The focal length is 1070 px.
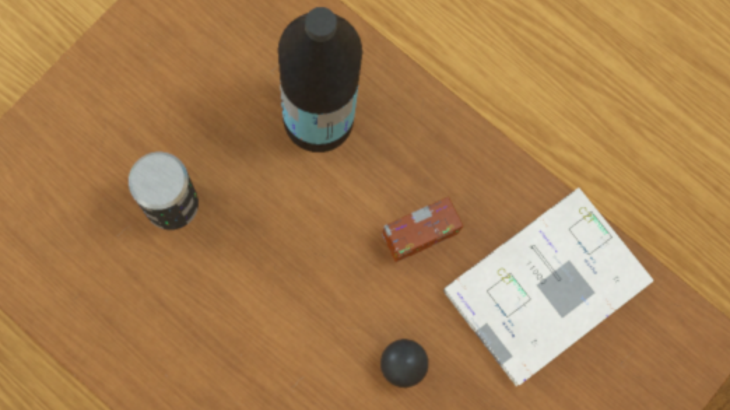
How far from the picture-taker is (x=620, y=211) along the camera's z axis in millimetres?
2053

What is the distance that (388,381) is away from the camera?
124.2 centimetres

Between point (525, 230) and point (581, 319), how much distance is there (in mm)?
125

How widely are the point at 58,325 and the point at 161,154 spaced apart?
0.827 ft

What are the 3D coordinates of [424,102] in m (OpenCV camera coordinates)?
(0.075, -0.128, 1.349)

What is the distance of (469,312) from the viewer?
4.174ft

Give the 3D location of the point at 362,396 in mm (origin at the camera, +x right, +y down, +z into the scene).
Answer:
(-2, 226, 1263)

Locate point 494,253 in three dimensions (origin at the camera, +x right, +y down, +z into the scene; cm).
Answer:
(15.5, 5.9, 129.0)

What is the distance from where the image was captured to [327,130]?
4.071 feet

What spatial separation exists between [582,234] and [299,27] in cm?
45.3

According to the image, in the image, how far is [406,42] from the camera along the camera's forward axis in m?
2.109

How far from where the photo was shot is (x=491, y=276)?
128.3 cm

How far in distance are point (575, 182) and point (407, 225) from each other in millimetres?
877

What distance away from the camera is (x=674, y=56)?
83.86 inches

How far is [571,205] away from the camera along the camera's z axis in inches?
51.50

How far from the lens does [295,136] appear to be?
1.292 metres

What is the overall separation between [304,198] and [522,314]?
0.298m

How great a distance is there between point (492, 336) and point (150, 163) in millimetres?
446
